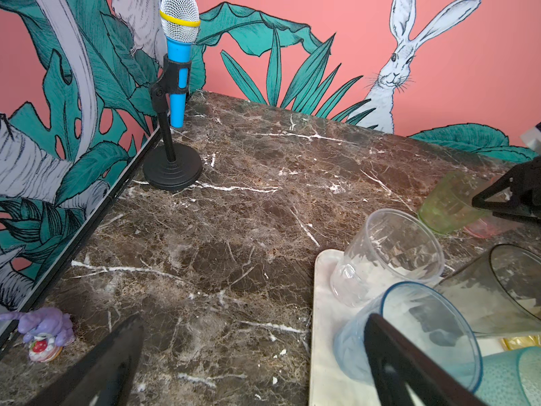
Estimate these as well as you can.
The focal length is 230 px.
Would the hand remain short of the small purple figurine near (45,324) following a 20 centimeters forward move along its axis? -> no
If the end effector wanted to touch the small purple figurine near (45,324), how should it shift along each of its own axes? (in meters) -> left: 0.220 meters, down: 0.139 meters, forward: 0.103 meters
